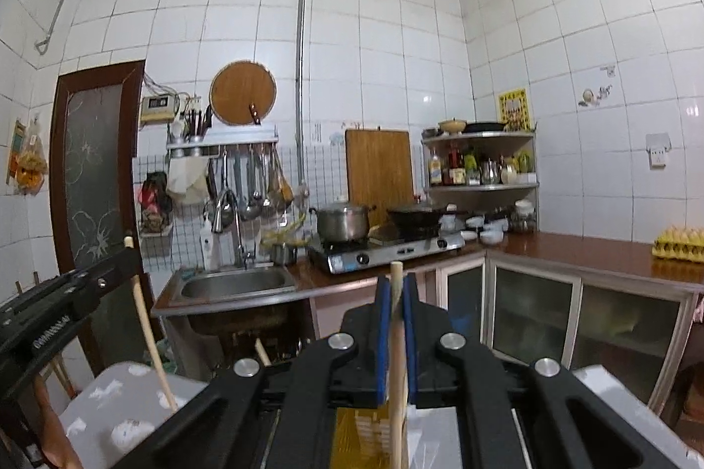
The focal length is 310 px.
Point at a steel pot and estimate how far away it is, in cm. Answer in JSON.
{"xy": [343, 220], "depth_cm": 133.6}
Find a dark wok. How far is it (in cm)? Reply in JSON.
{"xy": [416, 216], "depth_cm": 151.5}
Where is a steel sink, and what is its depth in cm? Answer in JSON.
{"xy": [234, 285], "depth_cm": 111.3}
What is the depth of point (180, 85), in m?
1.246
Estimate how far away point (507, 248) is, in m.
1.506
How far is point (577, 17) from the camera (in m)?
1.373
